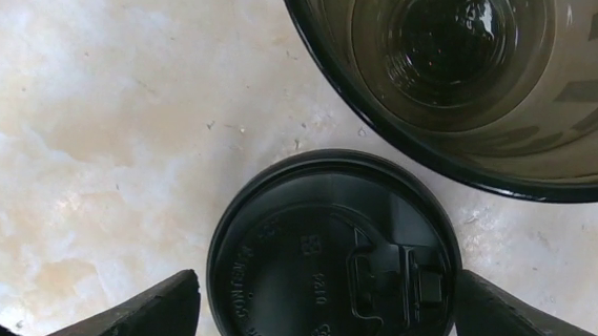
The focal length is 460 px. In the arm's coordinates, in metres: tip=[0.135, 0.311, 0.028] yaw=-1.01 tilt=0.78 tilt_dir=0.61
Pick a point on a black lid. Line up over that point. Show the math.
Black lid: at (335, 256)
Spot straight below the gripper: (325, 279)
Offset right in the image: about 0.003 m
Offset up in the image: about 0.009 m
Image right, in the arm's axes = (cos(yaw), sin(yaw)) = (cos(-1.01), sin(-1.01)) = (0.532, -0.847)
Image up, in the arm's axes = (-sin(yaw), cos(yaw)) = (0.847, 0.532)
Move = offset right * image right + offset up * image up = 0.003 * (0.532, -0.847) + 0.009 * (0.847, 0.532) = (0.009, 0.002) m
Target = tip + move = (0.135, 0.311) + (0.009, 0.002) = (0.144, 0.313) m
Length of the move = sqrt(0.009^2 + 0.002^2) = 0.009 m
Lined up to begin with (within 0.02 m)? 0.009 < 0.02, so yes
